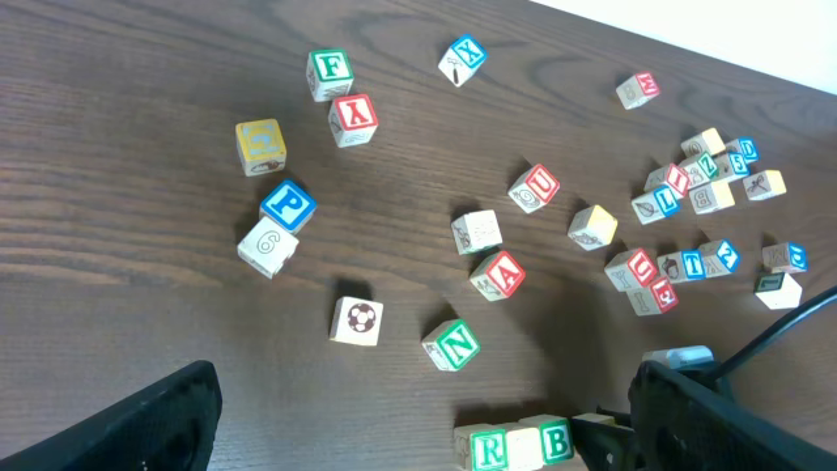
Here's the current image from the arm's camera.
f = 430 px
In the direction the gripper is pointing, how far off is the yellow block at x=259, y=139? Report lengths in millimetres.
240 millimetres
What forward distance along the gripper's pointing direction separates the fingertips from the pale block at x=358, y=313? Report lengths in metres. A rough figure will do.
0.18 metres
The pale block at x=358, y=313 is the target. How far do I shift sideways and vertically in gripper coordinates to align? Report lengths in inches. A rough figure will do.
left 2 inches / down 4 inches
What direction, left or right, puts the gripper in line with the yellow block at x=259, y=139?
left
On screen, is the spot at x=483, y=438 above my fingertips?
no
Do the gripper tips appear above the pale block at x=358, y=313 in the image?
no
